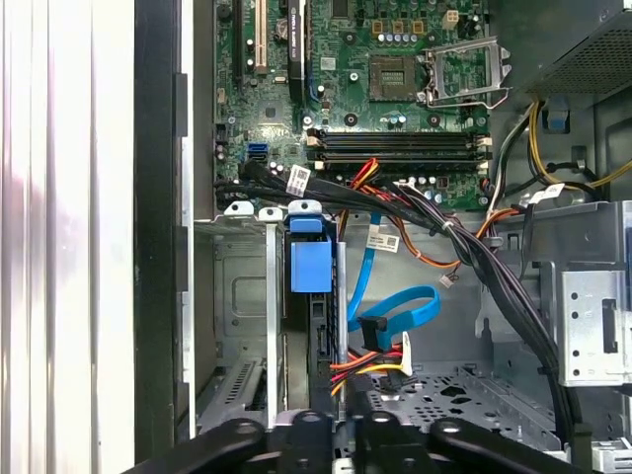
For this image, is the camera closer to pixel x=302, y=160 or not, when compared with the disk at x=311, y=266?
No.
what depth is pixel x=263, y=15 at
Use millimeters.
338
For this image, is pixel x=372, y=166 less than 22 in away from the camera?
Yes.
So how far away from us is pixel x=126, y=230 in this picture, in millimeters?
359
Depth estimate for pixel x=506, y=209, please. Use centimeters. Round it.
33
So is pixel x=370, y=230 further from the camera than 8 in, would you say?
Yes.
